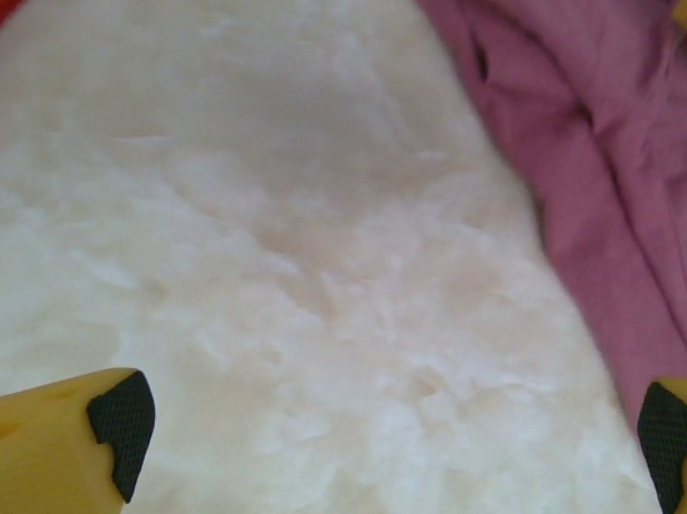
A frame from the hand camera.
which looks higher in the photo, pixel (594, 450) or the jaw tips The jaw tips are higher in the photo.
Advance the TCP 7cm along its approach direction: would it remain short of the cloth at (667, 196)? yes
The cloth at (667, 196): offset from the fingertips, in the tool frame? Move the gripper 0.137m to the right, 0.025m down and 0.157m forward.
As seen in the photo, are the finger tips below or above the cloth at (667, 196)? The finger tips appear below the cloth at (667, 196) in the photo.
